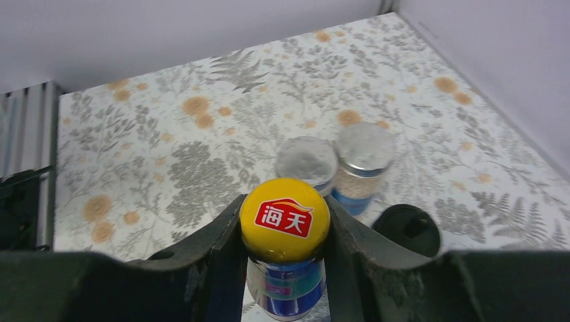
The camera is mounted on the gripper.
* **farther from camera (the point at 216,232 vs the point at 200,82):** The point at 200,82.
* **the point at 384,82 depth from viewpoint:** 20.9 inches.
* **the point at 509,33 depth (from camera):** 17.8 inches.
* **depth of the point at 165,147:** 18.1 inches.
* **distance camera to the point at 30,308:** 1.2 inches.
